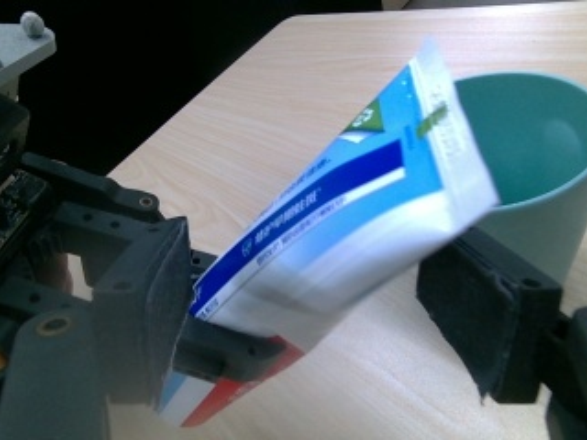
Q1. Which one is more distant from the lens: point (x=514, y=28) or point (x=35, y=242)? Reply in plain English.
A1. Point (x=514, y=28) is more distant.

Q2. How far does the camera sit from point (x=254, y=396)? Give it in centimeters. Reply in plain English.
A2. 23.9 cm.

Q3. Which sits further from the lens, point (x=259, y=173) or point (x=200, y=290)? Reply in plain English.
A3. Point (x=259, y=173) is farther.

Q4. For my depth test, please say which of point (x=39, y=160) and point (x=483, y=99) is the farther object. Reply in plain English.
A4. Point (x=483, y=99) is further.

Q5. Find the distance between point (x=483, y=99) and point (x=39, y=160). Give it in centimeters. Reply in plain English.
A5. Straight line: 20.1 cm.

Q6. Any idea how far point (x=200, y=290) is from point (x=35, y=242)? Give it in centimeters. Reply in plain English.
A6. It comes to 6.2 cm.

